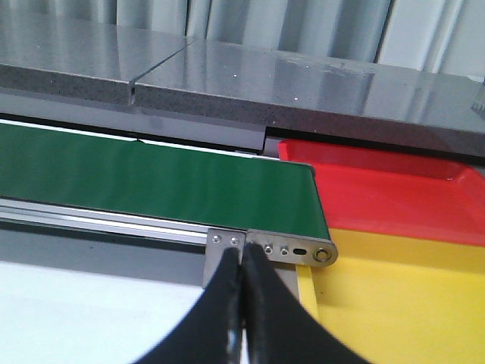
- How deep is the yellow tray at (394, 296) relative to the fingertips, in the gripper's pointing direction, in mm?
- 205 mm
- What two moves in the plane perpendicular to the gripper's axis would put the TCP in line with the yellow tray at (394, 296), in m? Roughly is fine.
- 0.15 m right, 0.17 m down
